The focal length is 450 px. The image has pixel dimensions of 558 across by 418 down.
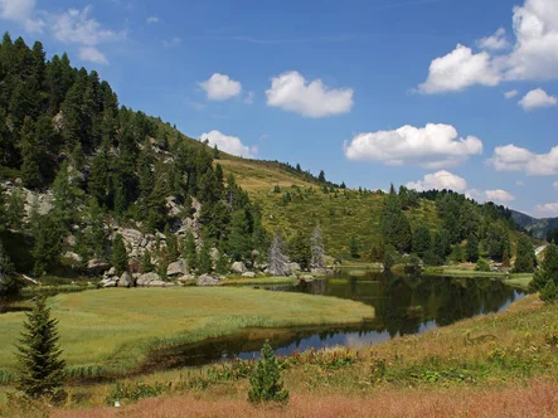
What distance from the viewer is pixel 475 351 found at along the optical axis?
2428cm

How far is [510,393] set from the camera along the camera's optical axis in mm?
11905

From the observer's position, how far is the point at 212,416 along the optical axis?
1361 cm

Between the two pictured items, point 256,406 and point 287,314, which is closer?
point 256,406

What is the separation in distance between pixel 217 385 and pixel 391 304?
168 feet

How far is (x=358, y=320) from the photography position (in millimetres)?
57000

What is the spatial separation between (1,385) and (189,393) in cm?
1610

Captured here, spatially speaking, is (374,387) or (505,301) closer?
(374,387)

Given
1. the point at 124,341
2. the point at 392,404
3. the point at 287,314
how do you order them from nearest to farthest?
the point at 392,404 < the point at 124,341 < the point at 287,314

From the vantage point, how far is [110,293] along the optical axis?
71.8m

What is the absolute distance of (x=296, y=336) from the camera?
48.9 meters

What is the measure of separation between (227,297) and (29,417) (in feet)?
179

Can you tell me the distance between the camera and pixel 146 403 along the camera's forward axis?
19.9 m

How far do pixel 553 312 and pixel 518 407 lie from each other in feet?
93.5

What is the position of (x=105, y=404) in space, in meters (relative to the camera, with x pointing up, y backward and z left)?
(-9.54, -22.39, 8.44)

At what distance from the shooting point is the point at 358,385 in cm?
2014

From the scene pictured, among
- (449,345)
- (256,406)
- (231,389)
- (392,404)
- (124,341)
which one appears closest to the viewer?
(392,404)

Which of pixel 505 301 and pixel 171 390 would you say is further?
pixel 505 301

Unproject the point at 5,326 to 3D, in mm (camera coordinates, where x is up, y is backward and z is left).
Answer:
(-11226, -44142, 25971)

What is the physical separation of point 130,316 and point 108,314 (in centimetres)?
302

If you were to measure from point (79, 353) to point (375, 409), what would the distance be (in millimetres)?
33217

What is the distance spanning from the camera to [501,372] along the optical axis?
62.5 feet

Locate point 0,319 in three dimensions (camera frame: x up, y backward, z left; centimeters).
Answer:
(-1115, -4684, 2806)
